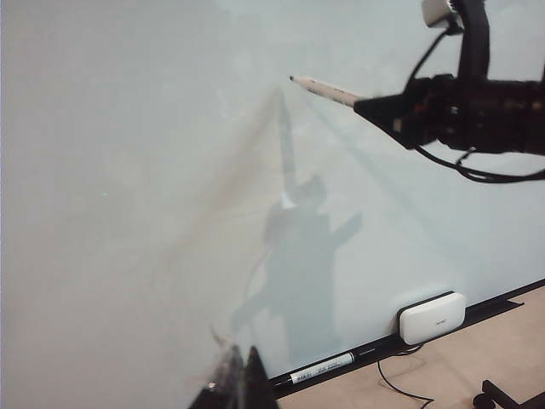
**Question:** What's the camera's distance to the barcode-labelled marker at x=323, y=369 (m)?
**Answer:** 0.604

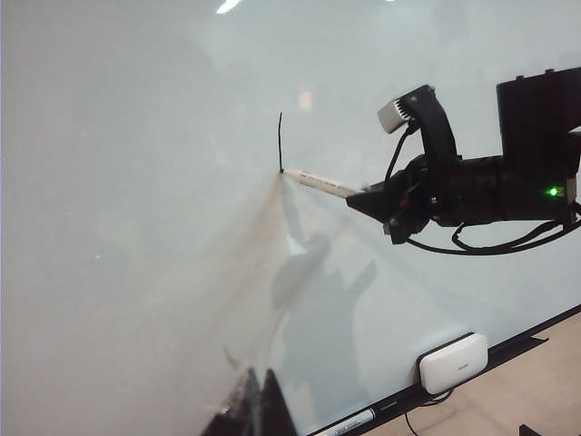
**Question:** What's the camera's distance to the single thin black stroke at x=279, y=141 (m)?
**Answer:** 0.494

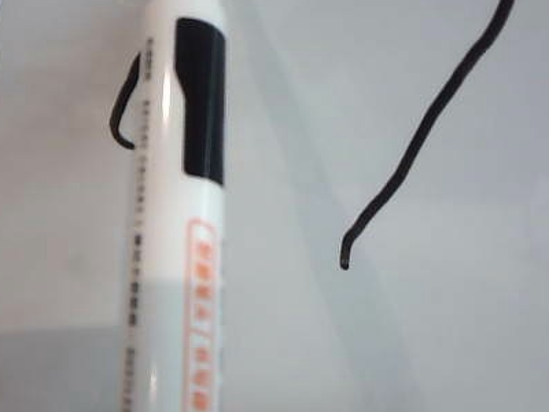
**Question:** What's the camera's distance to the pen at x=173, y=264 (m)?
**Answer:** 0.093

